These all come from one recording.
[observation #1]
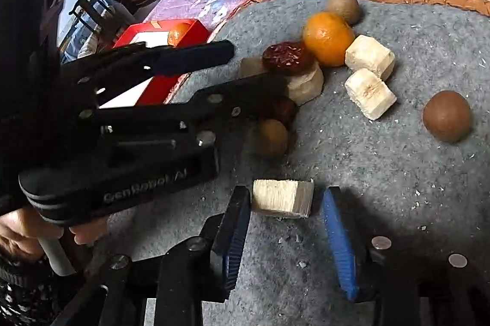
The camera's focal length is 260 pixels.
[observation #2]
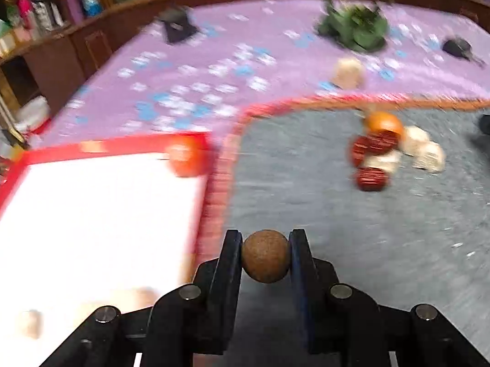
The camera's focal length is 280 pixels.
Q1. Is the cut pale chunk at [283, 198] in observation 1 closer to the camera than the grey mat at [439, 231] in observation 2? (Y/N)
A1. Y.

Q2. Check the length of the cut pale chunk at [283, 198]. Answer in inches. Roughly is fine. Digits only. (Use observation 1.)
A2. 1

